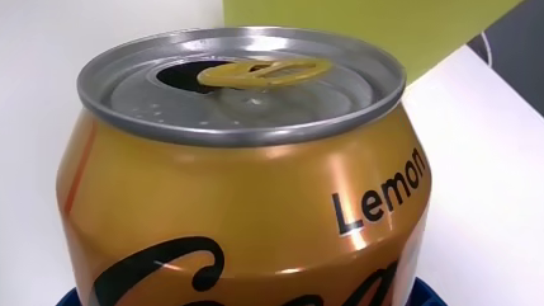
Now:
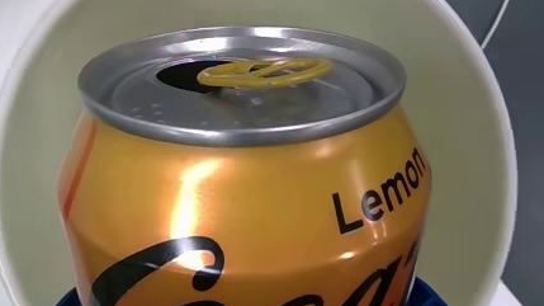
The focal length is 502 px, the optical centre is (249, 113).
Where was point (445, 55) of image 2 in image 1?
out of view
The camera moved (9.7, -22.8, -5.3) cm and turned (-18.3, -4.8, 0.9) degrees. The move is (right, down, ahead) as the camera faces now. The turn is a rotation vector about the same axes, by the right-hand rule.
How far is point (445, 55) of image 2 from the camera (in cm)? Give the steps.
In image 1: out of view, so can't triangulate
Depth by eye ≈ 20.5 cm
